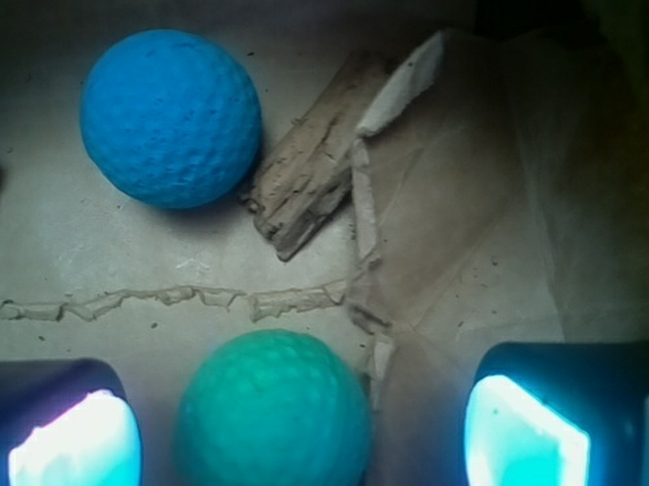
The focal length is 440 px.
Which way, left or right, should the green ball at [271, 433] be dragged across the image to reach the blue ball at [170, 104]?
left
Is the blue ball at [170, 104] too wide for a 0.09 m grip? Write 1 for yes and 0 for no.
0
